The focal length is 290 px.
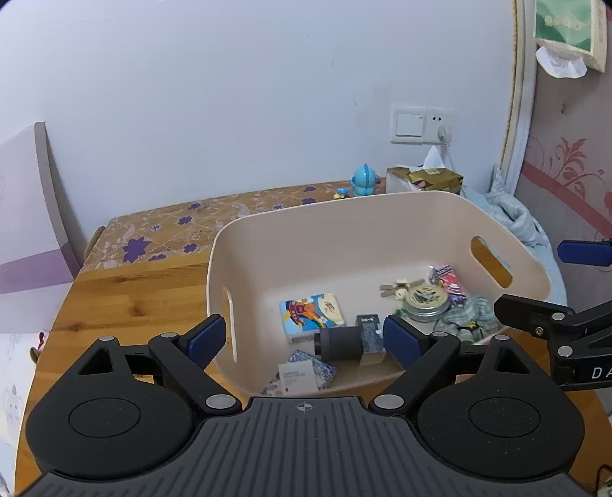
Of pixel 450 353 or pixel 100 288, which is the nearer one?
pixel 450 353

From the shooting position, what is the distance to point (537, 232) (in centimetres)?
53.7

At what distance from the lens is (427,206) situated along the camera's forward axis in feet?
1.101

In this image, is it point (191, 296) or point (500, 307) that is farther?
point (191, 296)

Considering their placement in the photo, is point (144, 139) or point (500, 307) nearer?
point (500, 307)

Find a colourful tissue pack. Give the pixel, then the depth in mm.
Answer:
[312, 312], 310 mm

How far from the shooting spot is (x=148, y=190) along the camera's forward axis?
559 millimetres

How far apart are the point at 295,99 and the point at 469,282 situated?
1.494ft

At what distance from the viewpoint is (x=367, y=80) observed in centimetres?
51.0

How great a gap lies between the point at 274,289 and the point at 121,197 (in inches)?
18.36

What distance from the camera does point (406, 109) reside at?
55.7cm

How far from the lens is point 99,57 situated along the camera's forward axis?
13.96 inches

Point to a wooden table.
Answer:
(130, 298)

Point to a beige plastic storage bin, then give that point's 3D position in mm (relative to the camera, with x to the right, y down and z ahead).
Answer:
(383,214), at (92, -44, 330)

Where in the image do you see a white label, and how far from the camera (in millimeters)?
(302,377), 231 millimeters

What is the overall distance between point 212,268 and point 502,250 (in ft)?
0.985

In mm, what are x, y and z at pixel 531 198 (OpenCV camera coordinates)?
(646, -152, 616)

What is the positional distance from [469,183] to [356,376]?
69.5cm

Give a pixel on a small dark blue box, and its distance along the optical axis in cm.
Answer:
(370, 333), 27.7 cm

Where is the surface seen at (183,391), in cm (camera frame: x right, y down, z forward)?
(-3.3, 3.7, 6.5)

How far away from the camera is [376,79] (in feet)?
1.676

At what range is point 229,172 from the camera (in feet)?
1.904

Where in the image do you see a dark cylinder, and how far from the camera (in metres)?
(339,342), 0.259 metres
